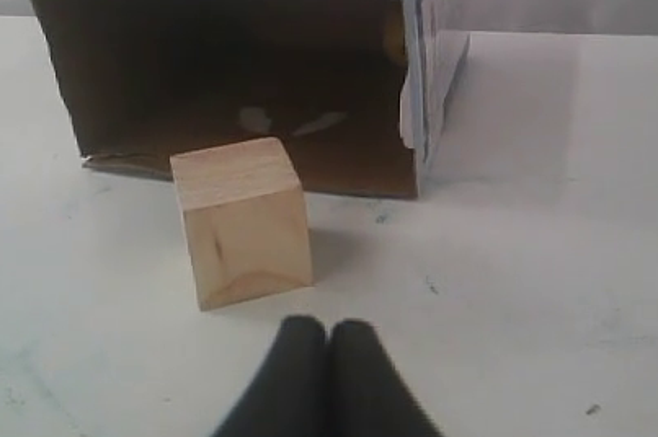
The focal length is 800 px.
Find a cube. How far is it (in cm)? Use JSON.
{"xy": [240, 196], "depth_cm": 38.7}
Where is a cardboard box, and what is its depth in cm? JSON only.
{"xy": [299, 22], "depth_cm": 45.7}
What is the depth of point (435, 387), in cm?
35.1
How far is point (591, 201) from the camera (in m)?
0.47
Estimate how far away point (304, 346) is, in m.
0.10
